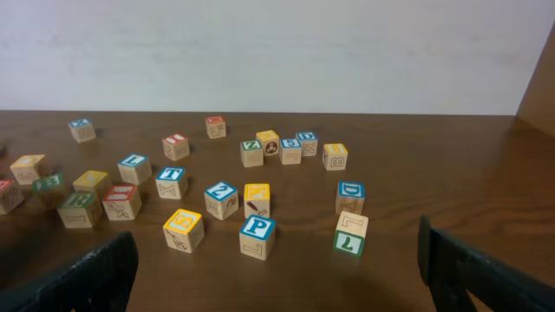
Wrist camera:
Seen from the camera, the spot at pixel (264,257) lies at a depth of 29 centimetres.
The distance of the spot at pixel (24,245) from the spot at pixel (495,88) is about 86 centimetres.
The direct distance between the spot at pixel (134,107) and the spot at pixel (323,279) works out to 54 centimetres.
